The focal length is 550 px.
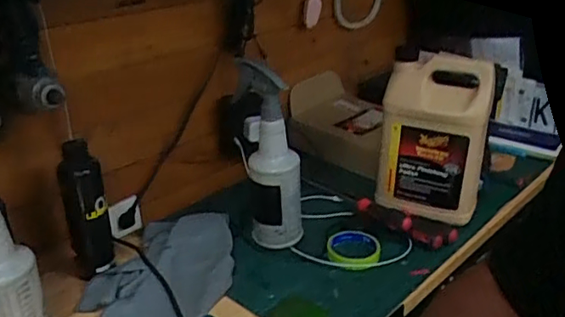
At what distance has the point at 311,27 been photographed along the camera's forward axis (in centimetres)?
116.0

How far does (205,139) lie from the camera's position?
1.03 meters

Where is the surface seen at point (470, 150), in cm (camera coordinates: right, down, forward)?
(30.8, -1.3, 90.6)

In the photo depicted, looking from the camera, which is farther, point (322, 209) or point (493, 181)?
point (493, 181)

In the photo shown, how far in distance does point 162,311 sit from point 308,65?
2.114 ft

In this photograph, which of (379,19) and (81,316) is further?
(379,19)

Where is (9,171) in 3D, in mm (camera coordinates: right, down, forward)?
(-383, 18, 768)

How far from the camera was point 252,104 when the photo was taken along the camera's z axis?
1.02 meters

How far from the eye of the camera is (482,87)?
88.6 centimetres

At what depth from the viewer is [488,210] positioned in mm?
1148

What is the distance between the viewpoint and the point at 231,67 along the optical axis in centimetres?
101.8

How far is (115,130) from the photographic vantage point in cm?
92.2

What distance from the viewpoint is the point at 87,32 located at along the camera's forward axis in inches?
32.65

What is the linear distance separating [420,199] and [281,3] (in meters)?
0.45

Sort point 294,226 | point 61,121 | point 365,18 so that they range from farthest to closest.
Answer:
point 365,18 → point 294,226 → point 61,121

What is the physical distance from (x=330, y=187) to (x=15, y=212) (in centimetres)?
55.6

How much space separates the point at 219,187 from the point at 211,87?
0.694ft

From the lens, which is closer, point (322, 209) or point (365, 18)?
point (322, 209)

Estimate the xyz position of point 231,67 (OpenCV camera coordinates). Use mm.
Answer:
(-94, -168, 1018)

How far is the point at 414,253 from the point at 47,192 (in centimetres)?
58.0

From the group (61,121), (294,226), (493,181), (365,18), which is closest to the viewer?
(61,121)

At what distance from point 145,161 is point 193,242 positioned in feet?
0.68

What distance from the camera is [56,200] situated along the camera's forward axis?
857 millimetres
